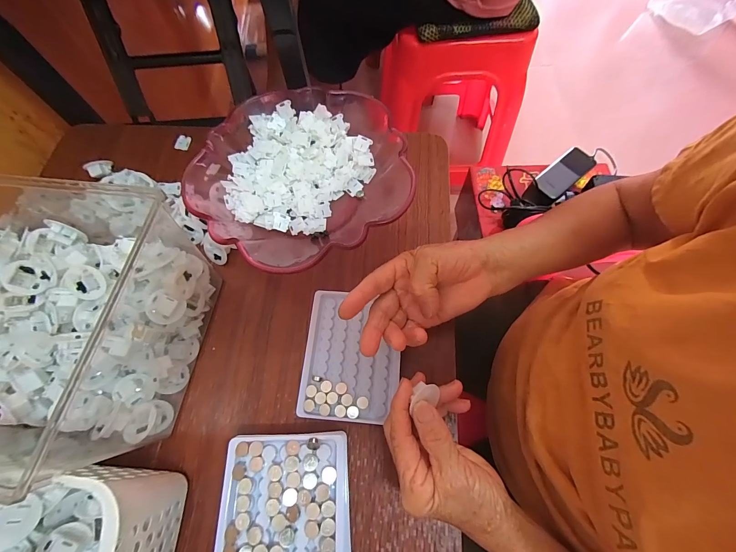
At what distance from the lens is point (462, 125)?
4.029 ft

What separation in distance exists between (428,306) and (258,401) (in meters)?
0.20

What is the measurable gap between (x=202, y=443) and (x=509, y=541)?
0.28 m

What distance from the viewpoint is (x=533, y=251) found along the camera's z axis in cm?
30.1

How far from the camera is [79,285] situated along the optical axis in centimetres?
28.7

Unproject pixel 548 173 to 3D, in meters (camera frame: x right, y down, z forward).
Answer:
(0.332, -0.189, 0.578)

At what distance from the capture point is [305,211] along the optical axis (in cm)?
38.5

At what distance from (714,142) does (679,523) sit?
0.25 meters

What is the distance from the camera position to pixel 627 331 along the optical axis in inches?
8.73

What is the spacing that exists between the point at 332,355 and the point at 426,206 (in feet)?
0.71

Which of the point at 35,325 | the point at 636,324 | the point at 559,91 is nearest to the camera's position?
the point at 636,324

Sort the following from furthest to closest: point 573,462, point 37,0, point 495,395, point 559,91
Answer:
point 559,91 → point 37,0 → point 495,395 → point 573,462

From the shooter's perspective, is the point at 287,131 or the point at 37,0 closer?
the point at 287,131

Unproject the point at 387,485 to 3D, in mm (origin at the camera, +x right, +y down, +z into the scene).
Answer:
(18, 193, 289)

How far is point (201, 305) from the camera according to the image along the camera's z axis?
329 mm

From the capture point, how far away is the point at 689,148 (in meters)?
0.26

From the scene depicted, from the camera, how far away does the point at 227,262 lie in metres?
0.38

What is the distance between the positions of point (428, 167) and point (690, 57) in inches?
72.32

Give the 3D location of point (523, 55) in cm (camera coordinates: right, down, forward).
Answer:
(33.5, -47.4, 67.4)

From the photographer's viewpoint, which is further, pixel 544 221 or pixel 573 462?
pixel 544 221

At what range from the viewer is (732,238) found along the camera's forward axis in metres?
0.19

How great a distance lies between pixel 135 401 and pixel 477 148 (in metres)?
1.36

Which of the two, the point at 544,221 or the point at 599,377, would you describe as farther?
the point at 544,221
